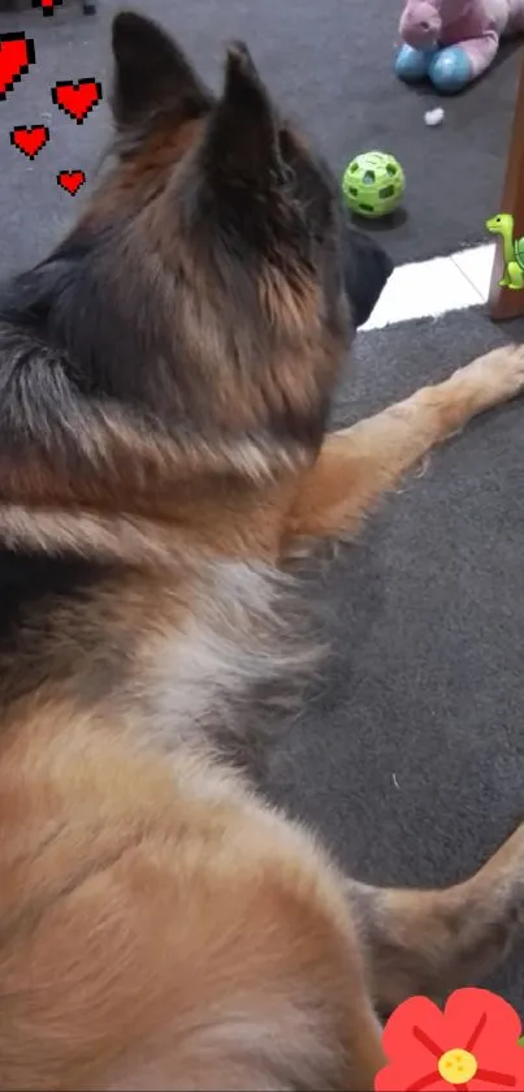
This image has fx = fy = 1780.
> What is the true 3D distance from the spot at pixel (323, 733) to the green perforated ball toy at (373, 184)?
Going straight from the spot at pixel (323, 733) to the green perforated ball toy at (373, 184) covers 3 ft.
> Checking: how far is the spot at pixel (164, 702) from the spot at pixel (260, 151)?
A string stretched from the spot at pixel (164, 702) to the spot at pixel (260, 151) would measure 2 ft.
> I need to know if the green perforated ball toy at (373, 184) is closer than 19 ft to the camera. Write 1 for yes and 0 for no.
1
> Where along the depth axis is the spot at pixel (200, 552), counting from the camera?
The distance from the camera to the spot at pixel (200, 552) is 6 ft.
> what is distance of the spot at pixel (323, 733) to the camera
The camera is separated from the spot at pixel (323, 733) by 7 ft.
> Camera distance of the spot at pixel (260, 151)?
In camera coordinates, the spot at pixel (260, 151) has a depth of 5 ft.
